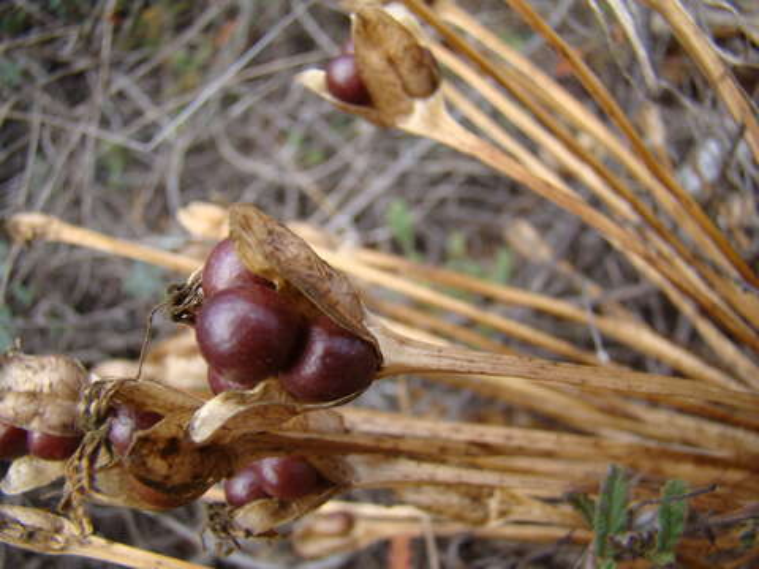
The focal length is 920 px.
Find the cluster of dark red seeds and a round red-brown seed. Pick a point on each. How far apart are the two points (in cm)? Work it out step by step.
Cluster of dark red seeds: at (272, 337), depth ≈ 7.1 cm
Round red-brown seed: at (247, 332), depth ≈ 7.0 cm
Difference in the image plane ≈ 0.2 cm
Depth difference = 7.1 − 7.0 = 0.1 cm
Distance = √(difference in the image plane² + depth difference²) = √(0.2² + 0.1²) = 0.2 cm
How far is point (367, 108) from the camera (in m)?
0.104
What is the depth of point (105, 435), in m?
0.079
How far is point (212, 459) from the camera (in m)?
0.080
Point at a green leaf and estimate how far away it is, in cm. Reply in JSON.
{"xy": [611, 511], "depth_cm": 8.7}
